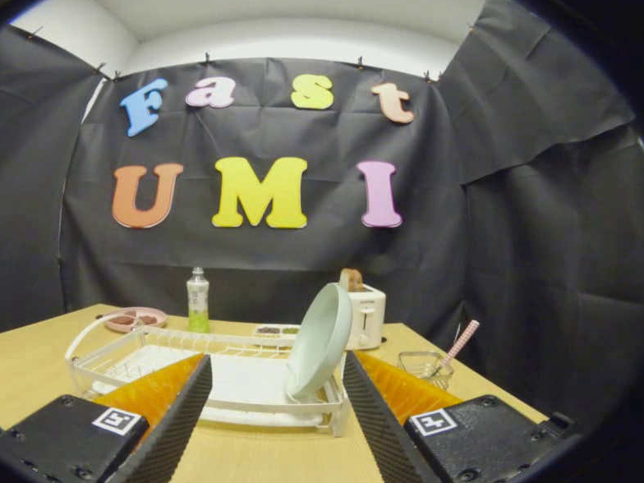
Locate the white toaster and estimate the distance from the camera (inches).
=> <366, 315>, 23.8 inches
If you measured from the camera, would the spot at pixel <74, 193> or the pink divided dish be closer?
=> The pink divided dish
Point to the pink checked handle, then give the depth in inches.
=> <458, 346>, 12.5 inches
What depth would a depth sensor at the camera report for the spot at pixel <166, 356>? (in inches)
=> 16.3 inches
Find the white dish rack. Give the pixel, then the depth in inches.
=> <135, 360>, 14.4 inches
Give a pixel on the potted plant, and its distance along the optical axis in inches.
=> No potted plant visible
